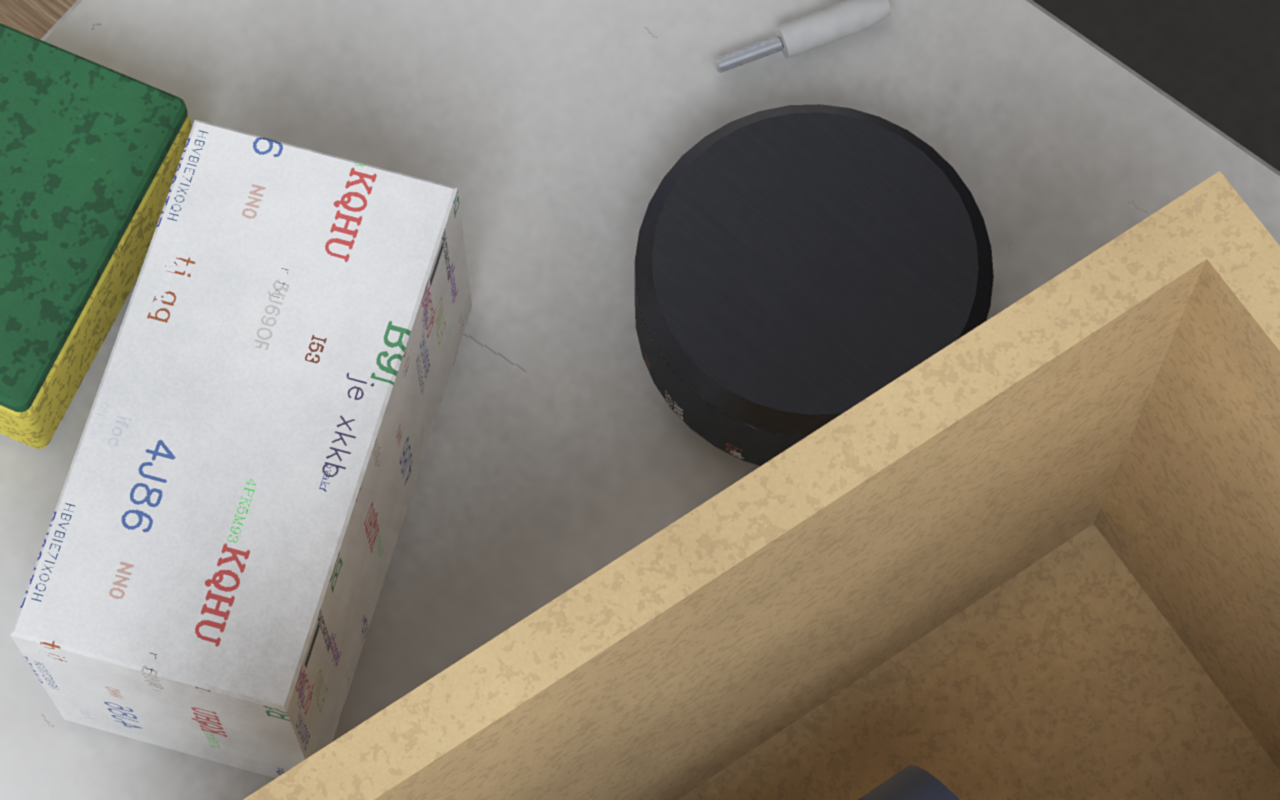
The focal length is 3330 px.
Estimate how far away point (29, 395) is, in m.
0.777
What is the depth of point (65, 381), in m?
0.798
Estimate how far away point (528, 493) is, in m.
0.803
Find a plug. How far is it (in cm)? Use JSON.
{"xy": [810, 32], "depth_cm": 83.6}
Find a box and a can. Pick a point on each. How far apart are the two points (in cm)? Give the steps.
Box: at (250, 453), depth ≈ 72.8 cm
Can: at (802, 272), depth ≈ 78.5 cm
Offset across the image ≈ 13.0 cm
Depth offset = 78.5 - 72.8 = 5.7 cm
Total distance = √(offset across the image² + depth offset²) = √(13.0² + 5.7²) = 14.2 cm
